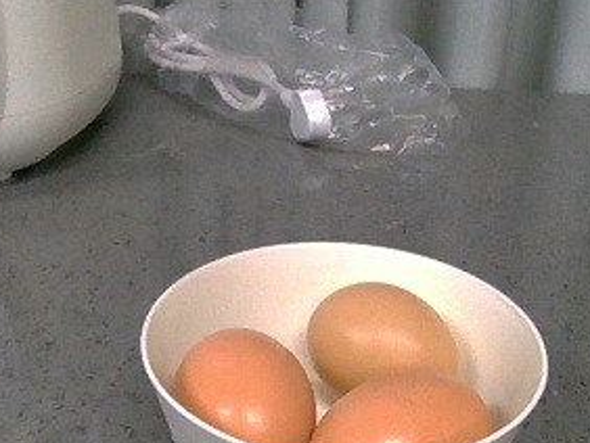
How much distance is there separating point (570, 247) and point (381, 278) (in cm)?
16.1

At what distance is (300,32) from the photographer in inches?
21.03

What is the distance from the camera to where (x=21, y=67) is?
421 mm

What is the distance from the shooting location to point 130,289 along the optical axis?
1.185 feet

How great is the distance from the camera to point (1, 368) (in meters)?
0.303

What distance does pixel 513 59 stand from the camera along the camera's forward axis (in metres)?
0.681

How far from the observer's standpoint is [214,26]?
1.989ft

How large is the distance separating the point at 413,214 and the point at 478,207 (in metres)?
0.039

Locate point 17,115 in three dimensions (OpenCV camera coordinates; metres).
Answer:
(-0.142, -0.053, 0.428)

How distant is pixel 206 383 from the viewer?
0.236m

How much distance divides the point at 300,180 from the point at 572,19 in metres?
0.301

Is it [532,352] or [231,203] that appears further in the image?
[231,203]

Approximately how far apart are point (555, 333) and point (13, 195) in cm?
28.8

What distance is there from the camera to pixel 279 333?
29.2 centimetres

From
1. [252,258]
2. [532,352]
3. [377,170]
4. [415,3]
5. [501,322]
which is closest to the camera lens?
[532,352]

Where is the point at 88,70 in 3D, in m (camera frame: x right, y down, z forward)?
(-0.118, -0.086, 0.482)

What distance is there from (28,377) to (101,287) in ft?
0.230

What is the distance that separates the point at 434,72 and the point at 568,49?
17.9cm

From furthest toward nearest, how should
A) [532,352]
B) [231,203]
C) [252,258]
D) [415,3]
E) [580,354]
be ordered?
[415,3]
[231,203]
[580,354]
[252,258]
[532,352]

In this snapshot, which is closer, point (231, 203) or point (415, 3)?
point (231, 203)

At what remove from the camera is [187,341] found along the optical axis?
0.865 ft

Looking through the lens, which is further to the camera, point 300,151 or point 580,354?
point 300,151

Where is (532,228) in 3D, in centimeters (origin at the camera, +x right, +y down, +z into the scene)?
(12.2, 0.4, 43.4)
